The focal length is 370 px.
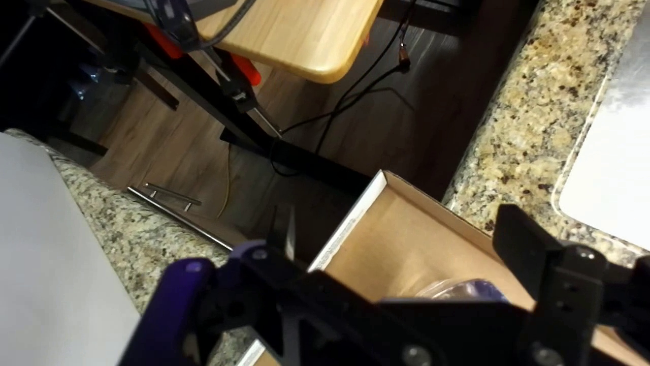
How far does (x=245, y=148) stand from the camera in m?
1.32

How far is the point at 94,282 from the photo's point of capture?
0.38m

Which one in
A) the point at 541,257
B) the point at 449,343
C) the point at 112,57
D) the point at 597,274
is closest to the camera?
the point at 449,343

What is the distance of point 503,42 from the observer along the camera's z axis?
1.33m

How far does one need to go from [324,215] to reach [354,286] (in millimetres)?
913

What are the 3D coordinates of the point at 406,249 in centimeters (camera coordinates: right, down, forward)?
(7.9, 6.6, 37.4)

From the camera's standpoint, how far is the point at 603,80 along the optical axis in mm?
383

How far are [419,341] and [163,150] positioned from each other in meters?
1.56

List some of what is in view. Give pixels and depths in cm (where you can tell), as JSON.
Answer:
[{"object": "brown carton", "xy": [366, 254], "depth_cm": 38.0}, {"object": "clear bottle", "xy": [457, 289]}]

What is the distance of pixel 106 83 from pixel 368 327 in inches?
73.92

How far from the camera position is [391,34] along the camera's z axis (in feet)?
4.65

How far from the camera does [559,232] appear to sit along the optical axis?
35.5 cm

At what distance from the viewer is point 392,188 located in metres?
0.39

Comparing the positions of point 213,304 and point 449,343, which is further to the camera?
point 213,304

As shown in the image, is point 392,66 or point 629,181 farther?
point 392,66

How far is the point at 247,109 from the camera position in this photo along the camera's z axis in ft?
1.34

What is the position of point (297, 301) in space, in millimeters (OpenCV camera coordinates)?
(-7, 28, 89)

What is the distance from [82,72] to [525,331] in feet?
6.35
